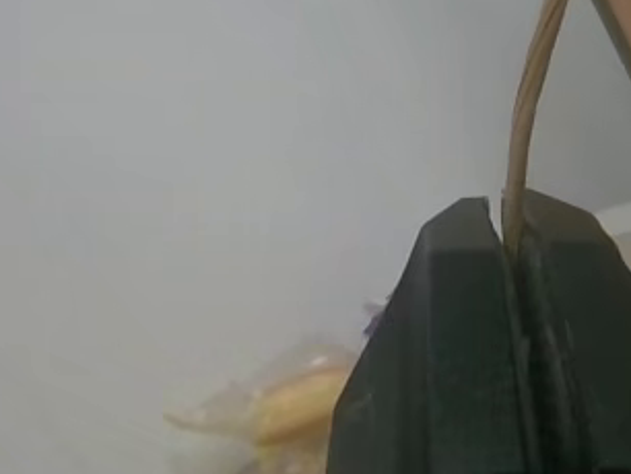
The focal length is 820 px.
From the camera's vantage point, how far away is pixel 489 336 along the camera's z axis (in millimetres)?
68

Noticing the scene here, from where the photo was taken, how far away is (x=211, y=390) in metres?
0.750

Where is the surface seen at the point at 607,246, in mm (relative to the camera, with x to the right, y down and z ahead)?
(28, 1, 77)

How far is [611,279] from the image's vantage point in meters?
0.071

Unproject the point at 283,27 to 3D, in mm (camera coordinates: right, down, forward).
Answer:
(-33, -224, 868)

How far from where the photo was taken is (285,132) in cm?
84.4

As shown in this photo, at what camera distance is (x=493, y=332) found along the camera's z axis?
68mm

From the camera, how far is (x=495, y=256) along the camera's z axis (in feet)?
0.257

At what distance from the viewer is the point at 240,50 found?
0.837 m

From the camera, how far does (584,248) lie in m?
0.076

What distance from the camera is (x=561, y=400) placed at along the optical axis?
0.063m
